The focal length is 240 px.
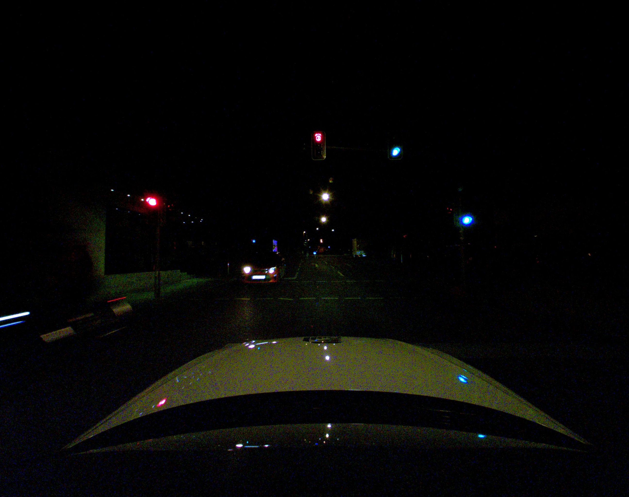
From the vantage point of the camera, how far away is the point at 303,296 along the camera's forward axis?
7.61 m

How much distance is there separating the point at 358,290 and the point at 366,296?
1.18 meters

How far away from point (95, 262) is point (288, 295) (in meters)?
5.18

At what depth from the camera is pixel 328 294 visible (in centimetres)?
799

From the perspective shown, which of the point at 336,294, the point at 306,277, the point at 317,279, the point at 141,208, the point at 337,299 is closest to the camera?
the point at 337,299

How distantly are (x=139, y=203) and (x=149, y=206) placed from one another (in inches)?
19.7

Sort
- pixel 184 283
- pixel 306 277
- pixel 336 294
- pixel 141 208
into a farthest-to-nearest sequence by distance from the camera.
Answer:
pixel 306 277 → pixel 184 283 → pixel 141 208 → pixel 336 294

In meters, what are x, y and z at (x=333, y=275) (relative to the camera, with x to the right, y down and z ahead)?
(0.87, 1.64, 13.66)

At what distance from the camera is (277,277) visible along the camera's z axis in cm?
1046

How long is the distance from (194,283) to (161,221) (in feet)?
11.6

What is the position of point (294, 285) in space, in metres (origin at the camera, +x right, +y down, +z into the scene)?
(-1.08, 1.64, 10.31)

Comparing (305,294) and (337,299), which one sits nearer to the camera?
(337,299)

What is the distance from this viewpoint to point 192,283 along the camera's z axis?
1054 cm

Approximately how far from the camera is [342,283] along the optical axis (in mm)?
10563

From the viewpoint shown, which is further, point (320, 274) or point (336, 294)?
point (320, 274)

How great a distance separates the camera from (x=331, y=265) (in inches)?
869

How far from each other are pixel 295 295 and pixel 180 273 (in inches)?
277

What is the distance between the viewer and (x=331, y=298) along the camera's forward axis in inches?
288

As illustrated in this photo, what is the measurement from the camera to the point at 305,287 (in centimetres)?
965

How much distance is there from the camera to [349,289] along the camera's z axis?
29.5ft

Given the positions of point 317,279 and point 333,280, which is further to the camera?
point 317,279

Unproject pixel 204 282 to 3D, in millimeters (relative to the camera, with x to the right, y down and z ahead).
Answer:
(-5290, 1608, 10881)

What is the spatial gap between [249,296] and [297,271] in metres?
8.62
